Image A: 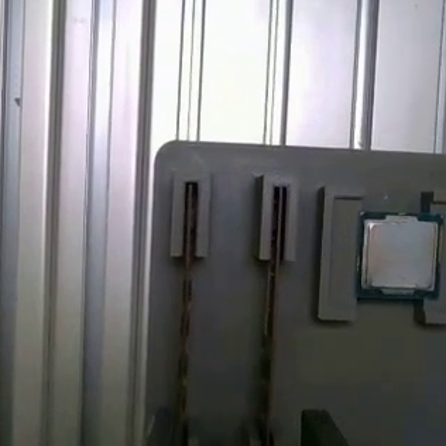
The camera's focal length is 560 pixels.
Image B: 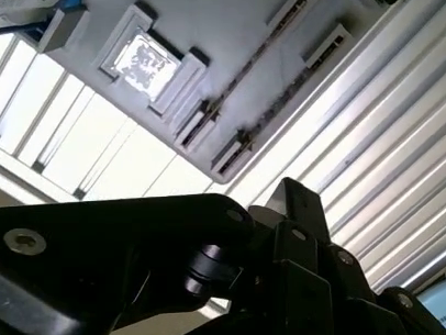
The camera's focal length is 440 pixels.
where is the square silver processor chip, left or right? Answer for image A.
Right
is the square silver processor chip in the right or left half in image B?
Left
